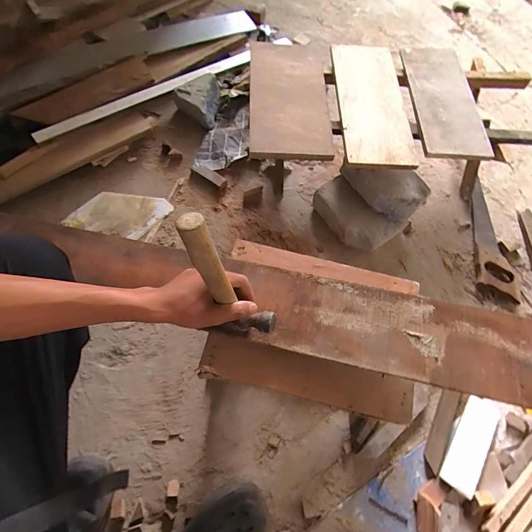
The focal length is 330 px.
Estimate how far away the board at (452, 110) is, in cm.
76.5
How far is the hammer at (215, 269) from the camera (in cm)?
39.4
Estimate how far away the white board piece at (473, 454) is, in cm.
63.9
